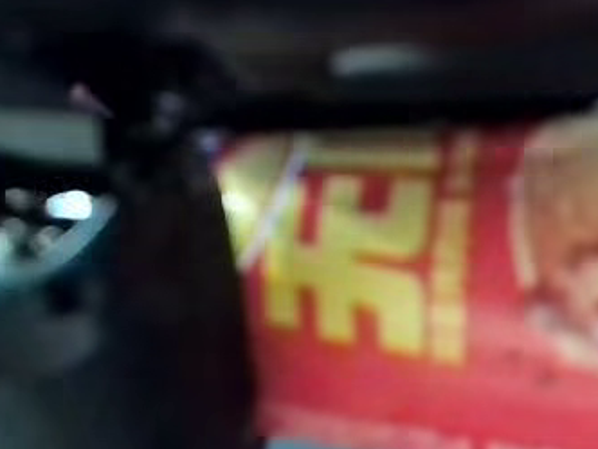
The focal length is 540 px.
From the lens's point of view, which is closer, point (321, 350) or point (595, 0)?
point (595, 0)

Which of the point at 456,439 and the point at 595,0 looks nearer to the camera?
the point at 595,0

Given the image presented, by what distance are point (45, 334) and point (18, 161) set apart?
0.75 inches

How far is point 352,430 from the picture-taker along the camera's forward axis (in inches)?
2.92

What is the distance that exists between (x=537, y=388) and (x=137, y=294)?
50 millimetres

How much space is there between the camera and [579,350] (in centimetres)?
6.3

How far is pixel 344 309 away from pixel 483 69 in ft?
0.12

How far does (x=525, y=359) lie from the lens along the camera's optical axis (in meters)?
0.07

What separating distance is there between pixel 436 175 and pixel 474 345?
0.076 feet

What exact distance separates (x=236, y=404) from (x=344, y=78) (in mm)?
44

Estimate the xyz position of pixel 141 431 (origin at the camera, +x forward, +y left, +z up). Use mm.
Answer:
(65, 17, -24)

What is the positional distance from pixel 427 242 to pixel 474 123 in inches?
0.68

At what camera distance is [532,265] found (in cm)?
6.5

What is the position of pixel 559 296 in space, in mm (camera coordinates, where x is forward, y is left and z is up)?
(64, -33, -9)

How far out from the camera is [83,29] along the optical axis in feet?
0.17

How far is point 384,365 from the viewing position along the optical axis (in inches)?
2.75

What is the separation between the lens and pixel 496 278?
0.215 ft

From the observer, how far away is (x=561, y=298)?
0.210ft

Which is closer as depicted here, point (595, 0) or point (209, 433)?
point (595, 0)

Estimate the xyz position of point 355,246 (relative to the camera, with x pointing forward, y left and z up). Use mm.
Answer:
(72, -8, -3)

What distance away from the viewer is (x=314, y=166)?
75 mm
